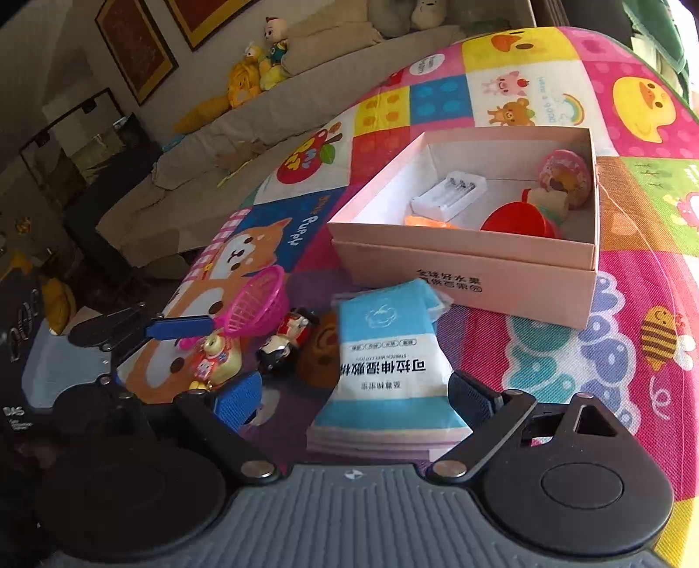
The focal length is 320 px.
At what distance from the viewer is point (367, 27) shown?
93.0cm

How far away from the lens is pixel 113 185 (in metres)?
1.840

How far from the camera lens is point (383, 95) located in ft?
1.580

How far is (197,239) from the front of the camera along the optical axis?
3.916 feet

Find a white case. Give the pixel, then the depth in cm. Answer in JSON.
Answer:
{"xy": [451, 194], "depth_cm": 32.0}

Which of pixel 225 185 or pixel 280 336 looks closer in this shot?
pixel 280 336

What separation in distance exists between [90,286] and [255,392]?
288.0 cm

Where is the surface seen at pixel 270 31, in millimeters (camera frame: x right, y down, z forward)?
(-390, -1235, 1117)

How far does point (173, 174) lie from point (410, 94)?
205.4cm

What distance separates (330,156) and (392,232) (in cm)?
34.2

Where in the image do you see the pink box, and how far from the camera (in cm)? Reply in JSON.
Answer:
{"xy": [481, 284], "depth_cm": 19.9}

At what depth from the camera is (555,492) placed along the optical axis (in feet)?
0.140

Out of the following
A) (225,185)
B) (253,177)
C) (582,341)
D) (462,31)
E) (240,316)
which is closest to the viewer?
(582,341)

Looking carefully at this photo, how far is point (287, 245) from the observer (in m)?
0.406

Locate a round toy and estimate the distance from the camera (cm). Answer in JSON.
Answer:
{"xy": [565, 177], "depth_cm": 23.5}

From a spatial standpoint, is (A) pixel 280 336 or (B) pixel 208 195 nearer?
(A) pixel 280 336

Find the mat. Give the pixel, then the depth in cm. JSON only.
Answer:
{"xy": [632, 306], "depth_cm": 16.1}

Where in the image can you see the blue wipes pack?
(387, 371)

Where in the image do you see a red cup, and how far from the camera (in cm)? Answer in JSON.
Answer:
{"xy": [517, 221], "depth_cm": 21.0}

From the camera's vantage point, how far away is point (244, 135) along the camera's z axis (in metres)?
1.462

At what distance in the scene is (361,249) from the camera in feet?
0.806

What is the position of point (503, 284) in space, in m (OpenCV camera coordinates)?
(0.094, -0.007, 0.188)

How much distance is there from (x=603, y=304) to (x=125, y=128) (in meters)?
3.117
